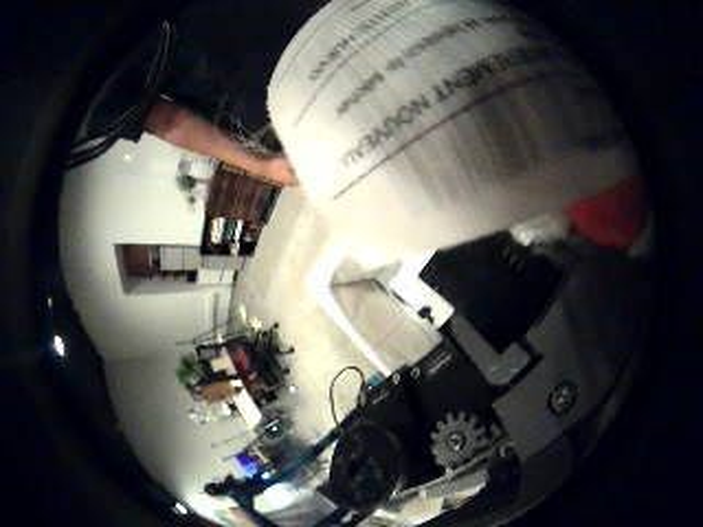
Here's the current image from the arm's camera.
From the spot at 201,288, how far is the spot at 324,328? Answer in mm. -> About 2548 mm, straight-line.
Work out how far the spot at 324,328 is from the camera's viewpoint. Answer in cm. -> About 145.2 cm.
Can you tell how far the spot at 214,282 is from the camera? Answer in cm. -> Its depth is about 242.8 cm.
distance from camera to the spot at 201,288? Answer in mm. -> Roughly 2268 mm from the viewpoint.
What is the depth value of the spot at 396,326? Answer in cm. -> Roughly 26.6 cm.
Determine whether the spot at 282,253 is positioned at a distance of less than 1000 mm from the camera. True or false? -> False.
